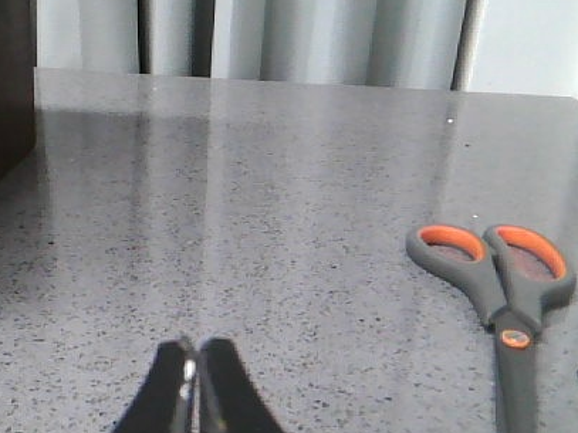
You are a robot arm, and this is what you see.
**Question:** Side of the scissors at (502, 307) with respect to the end effector: left or right?
**Answer:** right

**Question:** Tell me how far into the scene the scissors at (502, 307) sits, measured from the camera. (in centimeters) Digits only.
**Answer:** 30.2

